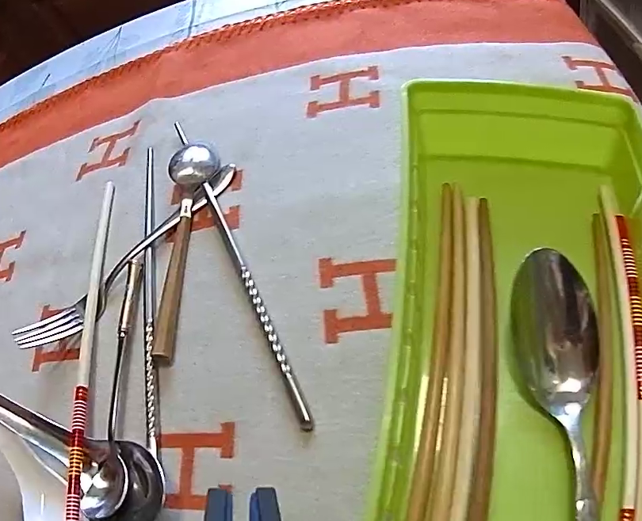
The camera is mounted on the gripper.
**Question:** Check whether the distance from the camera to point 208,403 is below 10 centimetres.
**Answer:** No.

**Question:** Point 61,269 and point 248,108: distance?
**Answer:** ~15.9 centimetres.

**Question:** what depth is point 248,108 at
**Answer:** ~30.8 centimetres.

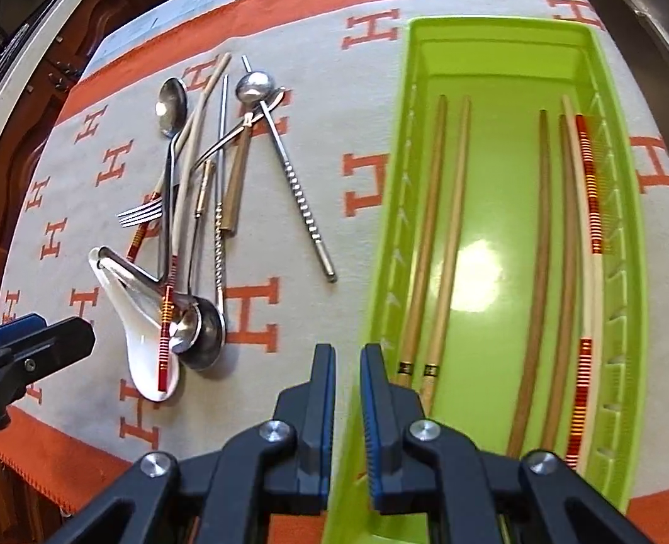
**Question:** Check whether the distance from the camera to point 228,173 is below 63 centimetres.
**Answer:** Yes.

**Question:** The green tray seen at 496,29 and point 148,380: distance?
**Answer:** ~30.6 centimetres.

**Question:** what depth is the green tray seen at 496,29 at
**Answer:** ~18.2 centimetres.

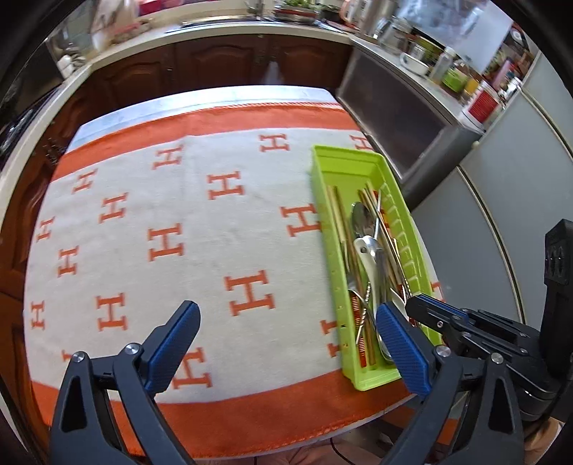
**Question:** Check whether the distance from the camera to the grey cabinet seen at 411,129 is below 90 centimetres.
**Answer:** Yes.

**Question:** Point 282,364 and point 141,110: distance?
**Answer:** ~54.4 centimetres.

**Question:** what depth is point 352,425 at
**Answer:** ~17.4 centimetres.

